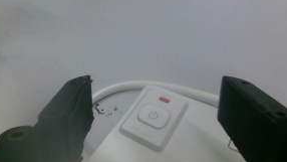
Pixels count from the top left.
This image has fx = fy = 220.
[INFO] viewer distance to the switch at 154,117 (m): 0.131
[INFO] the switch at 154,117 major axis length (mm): 19
